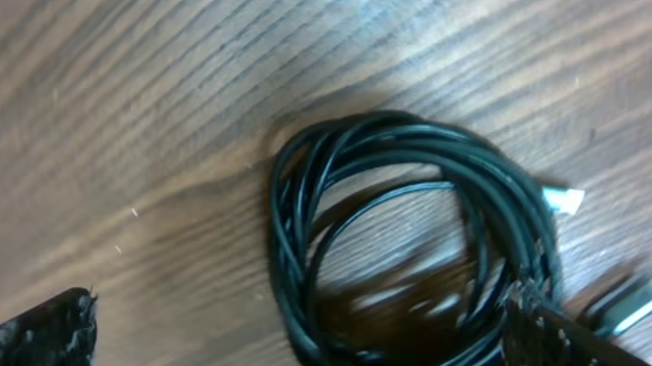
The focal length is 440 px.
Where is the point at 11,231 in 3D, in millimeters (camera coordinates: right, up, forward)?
(-141, -22, 192)

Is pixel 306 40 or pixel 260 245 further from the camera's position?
pixel 260 245

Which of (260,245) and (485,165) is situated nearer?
(485,165)

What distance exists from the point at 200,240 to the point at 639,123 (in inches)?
7.16

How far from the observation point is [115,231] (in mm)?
191

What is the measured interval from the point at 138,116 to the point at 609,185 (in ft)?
0.630

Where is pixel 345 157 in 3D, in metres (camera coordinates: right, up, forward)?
(0.007, 0.010, 0.165)

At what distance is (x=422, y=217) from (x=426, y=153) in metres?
0.031

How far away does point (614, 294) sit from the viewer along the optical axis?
0.629 feet

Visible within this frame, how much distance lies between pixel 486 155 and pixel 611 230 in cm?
6.7

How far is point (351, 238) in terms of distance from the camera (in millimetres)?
189

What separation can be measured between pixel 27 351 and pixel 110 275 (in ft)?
0.437

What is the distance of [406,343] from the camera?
0.200m

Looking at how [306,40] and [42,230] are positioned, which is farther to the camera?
[42,230]

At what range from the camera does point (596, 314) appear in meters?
0.194

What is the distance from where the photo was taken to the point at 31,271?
0.646ft

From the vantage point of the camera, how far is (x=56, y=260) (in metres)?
0.195

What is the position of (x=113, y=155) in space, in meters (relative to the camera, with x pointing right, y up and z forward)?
(-0.090, 0.012, 0.182)

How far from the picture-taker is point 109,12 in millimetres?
168

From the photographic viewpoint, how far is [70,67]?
0.173 meters

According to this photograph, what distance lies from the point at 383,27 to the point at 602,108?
9.0 centimetres
